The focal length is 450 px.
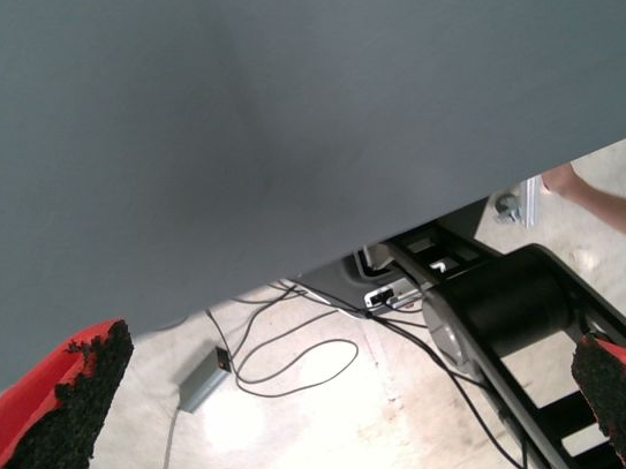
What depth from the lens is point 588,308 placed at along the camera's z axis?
0.538 meters

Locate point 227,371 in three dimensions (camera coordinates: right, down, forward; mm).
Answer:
(-282, 454, 1482)

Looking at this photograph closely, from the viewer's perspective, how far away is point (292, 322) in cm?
159.6

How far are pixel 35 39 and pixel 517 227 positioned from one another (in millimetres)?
1709

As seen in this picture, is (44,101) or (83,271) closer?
(44,101)

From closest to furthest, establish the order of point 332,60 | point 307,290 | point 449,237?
point 332,60
point 449,237
point 307,290

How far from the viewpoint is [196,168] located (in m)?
0.237

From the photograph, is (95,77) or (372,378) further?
(372,378)

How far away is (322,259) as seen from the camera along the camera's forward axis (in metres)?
0.292

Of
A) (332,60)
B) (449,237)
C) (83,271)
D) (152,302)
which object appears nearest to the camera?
(332,60)

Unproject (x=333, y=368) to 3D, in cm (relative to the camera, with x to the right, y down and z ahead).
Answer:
(8.2, 53.3, 178.8)

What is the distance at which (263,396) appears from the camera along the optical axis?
69.14 inches

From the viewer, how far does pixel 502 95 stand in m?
0.268

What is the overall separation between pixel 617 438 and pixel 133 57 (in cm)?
21.6

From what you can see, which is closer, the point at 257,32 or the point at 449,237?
the point at 257,32

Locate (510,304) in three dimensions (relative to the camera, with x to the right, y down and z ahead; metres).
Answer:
(0.252, 0.090, 0.575)

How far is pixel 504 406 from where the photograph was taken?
516 millimetres

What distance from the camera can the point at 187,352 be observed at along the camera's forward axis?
152.6cm

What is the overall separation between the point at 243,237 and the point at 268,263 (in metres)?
0.025

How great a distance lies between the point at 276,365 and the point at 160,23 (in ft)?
5.254

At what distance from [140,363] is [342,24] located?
1.509 meters

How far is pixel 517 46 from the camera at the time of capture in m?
0.254

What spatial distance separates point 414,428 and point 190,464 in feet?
3.524
